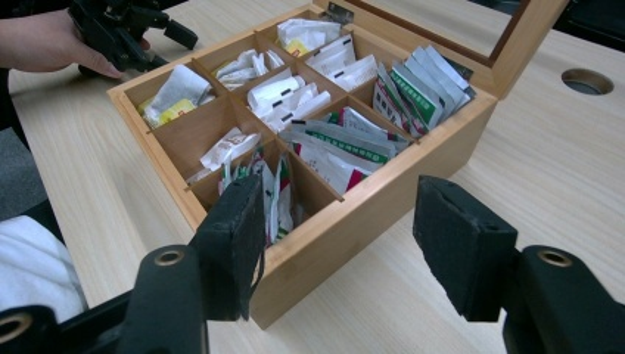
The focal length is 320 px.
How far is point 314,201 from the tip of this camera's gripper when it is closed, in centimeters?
11.1

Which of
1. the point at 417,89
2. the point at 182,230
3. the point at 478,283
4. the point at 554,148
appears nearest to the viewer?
the point at 478,283

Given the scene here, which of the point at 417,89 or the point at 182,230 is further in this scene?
the point at 182,230

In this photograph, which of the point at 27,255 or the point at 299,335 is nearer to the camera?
the point at 299,335

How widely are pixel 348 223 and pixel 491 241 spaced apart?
129 mm

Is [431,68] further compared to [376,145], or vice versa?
[431,68]

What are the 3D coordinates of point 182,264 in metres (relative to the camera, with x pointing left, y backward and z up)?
(0.026, -0.064, -0.018)

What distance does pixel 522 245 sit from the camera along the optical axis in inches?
9.62

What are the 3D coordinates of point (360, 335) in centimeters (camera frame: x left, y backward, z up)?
(-3.3, -21.3, -10.5)

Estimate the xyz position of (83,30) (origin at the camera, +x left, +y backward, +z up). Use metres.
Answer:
(0.251, -0.350, 0.163)

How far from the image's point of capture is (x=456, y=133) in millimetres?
223

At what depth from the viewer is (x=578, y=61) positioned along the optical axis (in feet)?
1.249

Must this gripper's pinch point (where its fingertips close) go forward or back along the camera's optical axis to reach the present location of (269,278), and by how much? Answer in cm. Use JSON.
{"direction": "forward", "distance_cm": 5.9}

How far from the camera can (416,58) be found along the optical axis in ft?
0.841

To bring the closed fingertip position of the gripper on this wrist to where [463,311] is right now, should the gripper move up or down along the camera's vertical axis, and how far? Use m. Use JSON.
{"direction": "down", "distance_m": 0.024}

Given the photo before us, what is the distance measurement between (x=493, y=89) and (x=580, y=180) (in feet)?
0.407

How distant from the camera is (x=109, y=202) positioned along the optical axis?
0.295 meters

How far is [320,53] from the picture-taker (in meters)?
0.296

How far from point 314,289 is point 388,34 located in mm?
232

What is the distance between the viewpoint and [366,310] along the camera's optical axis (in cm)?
22.2

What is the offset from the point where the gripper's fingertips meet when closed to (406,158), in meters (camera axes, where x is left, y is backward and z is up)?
(-0.053, -0.096, 0.021)

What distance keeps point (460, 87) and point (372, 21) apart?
0.414ft

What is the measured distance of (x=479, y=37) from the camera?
1.397ft

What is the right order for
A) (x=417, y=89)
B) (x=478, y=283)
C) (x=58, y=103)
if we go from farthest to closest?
(x=58, y=103) > (x=417, y=89) > (x=478, y=283)

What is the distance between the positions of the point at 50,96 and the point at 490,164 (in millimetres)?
517

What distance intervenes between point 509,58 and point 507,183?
109 millimetres

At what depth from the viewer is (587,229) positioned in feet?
0.817
